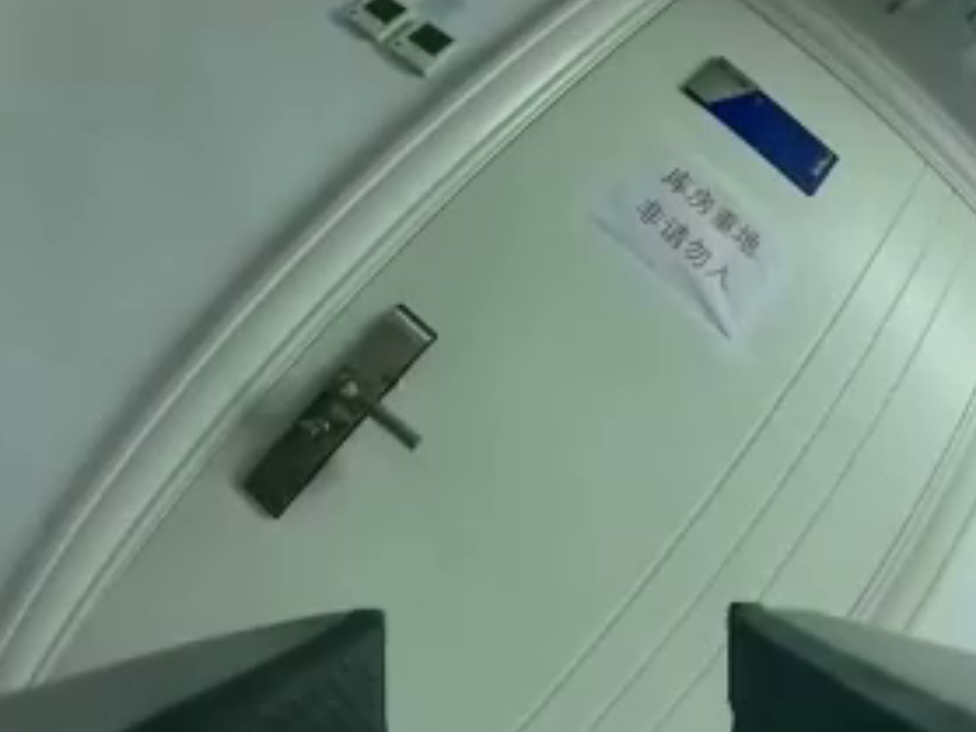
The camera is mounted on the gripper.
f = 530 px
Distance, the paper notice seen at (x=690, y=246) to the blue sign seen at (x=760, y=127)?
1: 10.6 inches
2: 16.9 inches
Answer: 1
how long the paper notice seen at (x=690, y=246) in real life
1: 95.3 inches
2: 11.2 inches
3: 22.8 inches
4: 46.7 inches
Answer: 2
